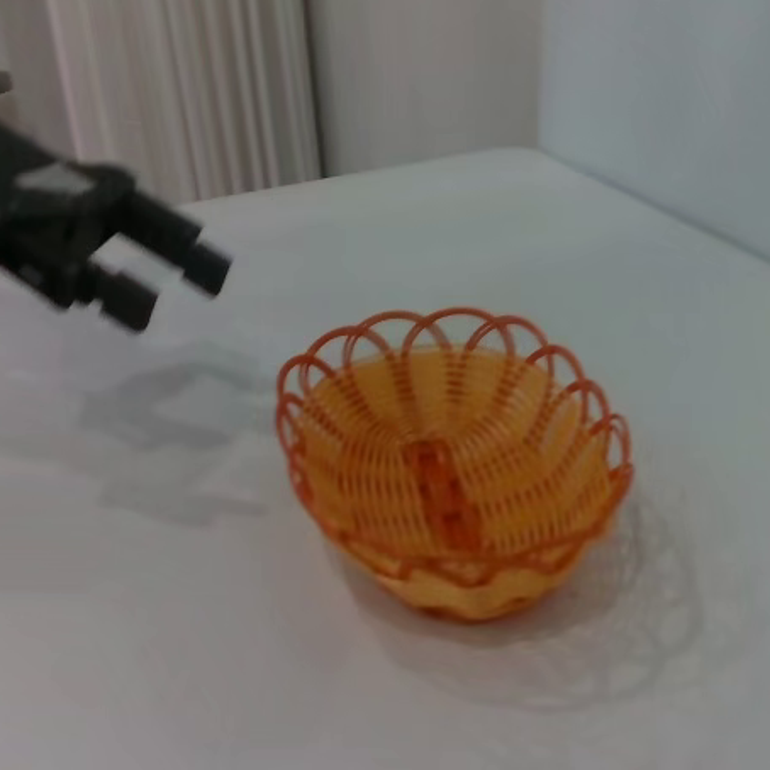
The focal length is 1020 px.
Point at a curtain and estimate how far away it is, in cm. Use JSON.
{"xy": [177, 75], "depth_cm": 164.5}
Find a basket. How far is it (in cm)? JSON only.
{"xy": [455, 467], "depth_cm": 42.3}
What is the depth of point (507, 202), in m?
0.726
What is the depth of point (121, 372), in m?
0.525
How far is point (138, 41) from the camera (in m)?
1.598
